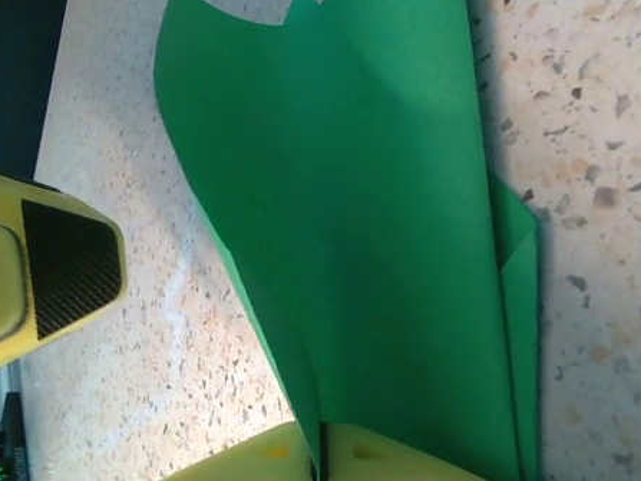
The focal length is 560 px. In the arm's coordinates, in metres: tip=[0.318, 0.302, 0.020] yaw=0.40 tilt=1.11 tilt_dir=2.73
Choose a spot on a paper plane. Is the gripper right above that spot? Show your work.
Paper plane: pixel (370, 183)
Where the gripper would land: (388, 448)
Error right in the picture ≈ 0.005 m, ignoring height (the point only appears left of the landing spot because of the viewpoint)
Error up in the picture ≈ 0.048 m
Picture right, in the arm's axes = (cos(yaw), sin(yaw)) = (cos(0.40), sin(0.40)) = (0.921, 0.389)
Picture up, in the arm's axes = (-sin(yaw), cos(yaw)) = (-0.389, 0.921)
Move = error right * picture right + error up * picture up = 0.005 * (0.921, 0.389) + 0.048 * (-0.389, 0.921) = (-0.014, 0.046) m
New position = tip + move = (0.318, 0.302) + (-0.014, 0.046) = (0.304, 0.348) m
Distance to move = sqrt((-0.014)^2 + 0.046^2) = 0.048 m
Lined up (within 0.02 m)? 0.048 >= 0.02, so no
